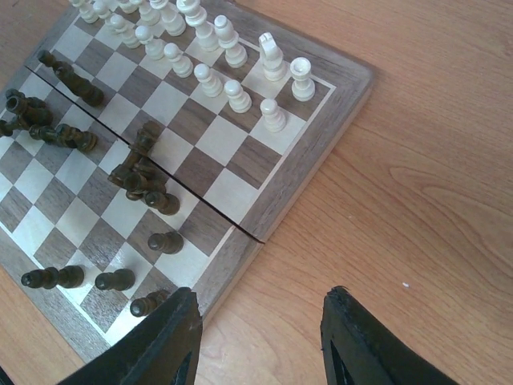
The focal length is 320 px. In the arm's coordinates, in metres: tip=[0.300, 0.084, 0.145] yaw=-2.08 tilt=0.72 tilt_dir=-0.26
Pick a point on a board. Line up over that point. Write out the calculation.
Board: at (236, 176)
Where the gripper would land: (300, 284)
Offset right in the picture ≈ -0.041 m
Offset up in the picture ≈ 0.074 m
Picture right, in the arm's axes = (cos(yaw), sin(yaw)) = (cos(-2.08), sin(-2.08)) = (-0.487, -0.873)
Picture up, in the arm's axes = (-sin(yaw), cos(yaw)) = (0.873, -0.487)
Move = offset right · picture right + offset up · picture up = -0.041 · (-0.487, -0.873) + 0.074 · (0.873, -0.487) = (0.085, 0.000) m
Goal = tip + move = (0.300, 0.084) + (0.085, 0.000) = (0.385, 0.084) m
Length of the move = √(0.085² + 0.000²) = 0.085 m
Lined up before moving (within 0.02 m)? 0.085 ≥ 0.02, so no
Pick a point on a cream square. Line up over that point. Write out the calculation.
Cream square: at (223, 138)
Where the gripper would land: (300, 284)
Offset right in the picture ≈ -0.052 m
Offset up in the picture ≈ 0.104 m
Picture right, in the arm's axes = (cos(yaw), sin(yaw)) = (cos(-2.08), sin(-2.08)) = (-0.487, -0.873)
Picture up, in the arm's axes = (-sin(yaw), cos(yaw)) = (0.873, -0.487)
Move = offset right · picture right + offset up · picture up = -0.052 · (-0.487, -0.873) + 0.104 · (0.873, -0.487) = (0.116, -0.005) m
Goal = tip + move = (0.300, 0.084) + (0.116, -0.005) = (0.416, 0.079) m
Length of the move = √(0.116² + (-0.005)²) = 0.116 m
Lined up before moving (within 0.02 m)? 0.116 ≥ 0.02, so no
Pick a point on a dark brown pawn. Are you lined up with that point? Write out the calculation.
Dark brown pawn: at (170, 242)
Where the gripper would land: (300, 284)
Offset right in the picture ≈ -0.081 m
Offset up in the picture ≈ 0.027 m
Picture right, in the arm's axes = (cos(yaw), sin(yaw)) = (cos(-2.08), sin(-2.08)) = (-0.487, -0.873)
Picture up, in the arm's axes = (-sin(yaw), cos(yaw)) = (0.873, -0.487)
Move = offset right · picture right + offset up · picture up = -0.081 · (-0.487, -0.873) + 0.027 · (0.873, -0.487) = (0.063, 0.058) m
Goal = tip + move = (0.300, 0.084) + (0.063, 0.058) = (0.363, 0.142) m
Length of the move = √(0.063² + 0.058²) = 0.086 m
Lined up (within 0.02 m)? 0.086 ≥ 0.02, so no
